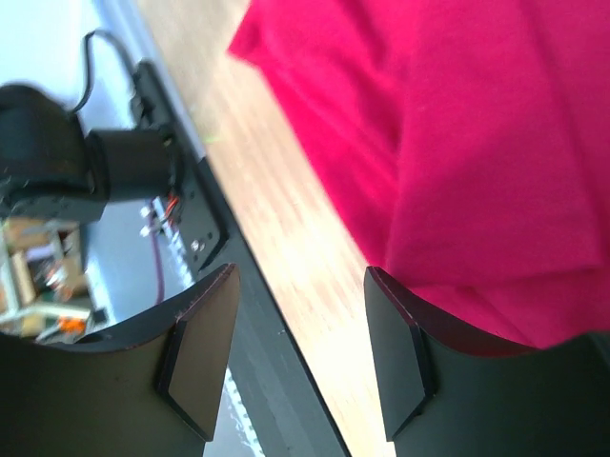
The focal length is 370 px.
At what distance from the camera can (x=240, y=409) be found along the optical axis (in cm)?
33.0

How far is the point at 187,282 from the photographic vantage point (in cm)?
36.7

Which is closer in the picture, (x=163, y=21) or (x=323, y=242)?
(x=323, y=242)

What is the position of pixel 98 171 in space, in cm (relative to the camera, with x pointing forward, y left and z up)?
(28.0, 15.7, 4.3)

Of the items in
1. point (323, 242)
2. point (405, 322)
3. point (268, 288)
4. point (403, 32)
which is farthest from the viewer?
point (268, 288)

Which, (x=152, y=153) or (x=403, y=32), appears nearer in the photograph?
(x=403, y=32)

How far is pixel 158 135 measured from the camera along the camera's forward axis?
1.033 ft

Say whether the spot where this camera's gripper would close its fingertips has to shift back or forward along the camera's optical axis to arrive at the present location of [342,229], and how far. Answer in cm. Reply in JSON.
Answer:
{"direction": "forward", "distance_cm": 5.5}

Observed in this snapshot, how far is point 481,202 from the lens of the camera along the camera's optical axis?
5.26 inches

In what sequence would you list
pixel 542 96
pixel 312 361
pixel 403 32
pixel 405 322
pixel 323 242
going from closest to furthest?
pixel 405 322 < pixel 542 96 < pixel 403 32 < pixel 323 242 < pixel 312 361

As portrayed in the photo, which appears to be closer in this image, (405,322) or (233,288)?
(405,322)

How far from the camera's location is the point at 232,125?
26.8cm

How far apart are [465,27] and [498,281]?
0.297 ft

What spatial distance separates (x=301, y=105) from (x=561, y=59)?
4.84 inches

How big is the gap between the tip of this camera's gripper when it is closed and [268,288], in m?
0.127

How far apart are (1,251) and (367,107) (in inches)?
107.70

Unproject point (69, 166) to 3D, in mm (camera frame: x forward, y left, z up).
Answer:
(249, 160, 42)

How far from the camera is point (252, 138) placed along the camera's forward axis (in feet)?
0.829

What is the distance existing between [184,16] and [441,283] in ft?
0.920

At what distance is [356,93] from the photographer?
0.165 meters

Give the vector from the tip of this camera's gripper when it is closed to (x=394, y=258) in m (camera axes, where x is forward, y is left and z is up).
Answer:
(0.004, -0.039, 0.005)

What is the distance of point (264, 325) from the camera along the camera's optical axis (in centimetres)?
27.8

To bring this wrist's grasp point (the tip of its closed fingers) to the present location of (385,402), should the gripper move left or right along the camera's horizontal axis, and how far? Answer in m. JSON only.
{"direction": "right", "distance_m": 0.026}

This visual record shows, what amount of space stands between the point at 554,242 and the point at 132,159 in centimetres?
28.4

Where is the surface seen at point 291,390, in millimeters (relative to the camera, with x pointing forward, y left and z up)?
(267, 11, -117)

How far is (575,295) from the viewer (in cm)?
12.5

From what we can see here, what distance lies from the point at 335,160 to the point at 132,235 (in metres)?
0.366
